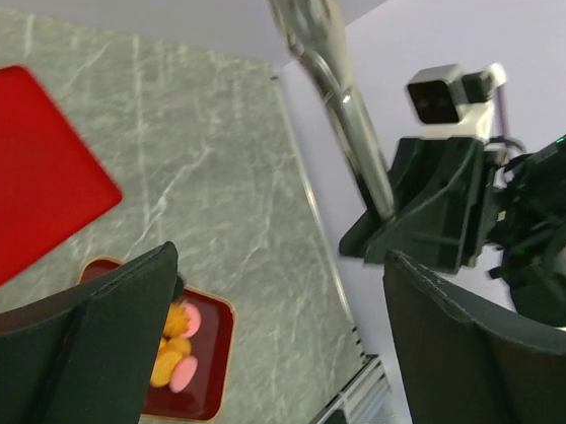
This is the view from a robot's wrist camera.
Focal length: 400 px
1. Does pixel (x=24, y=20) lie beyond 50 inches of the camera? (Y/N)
N
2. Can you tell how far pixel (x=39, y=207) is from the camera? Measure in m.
0.459 metres
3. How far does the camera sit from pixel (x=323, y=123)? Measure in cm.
89.8 centimetres
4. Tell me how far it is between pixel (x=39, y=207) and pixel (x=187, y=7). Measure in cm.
37.0 centimetres
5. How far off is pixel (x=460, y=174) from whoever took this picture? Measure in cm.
27.1 centimetres
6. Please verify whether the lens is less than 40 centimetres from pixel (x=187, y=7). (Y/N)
N
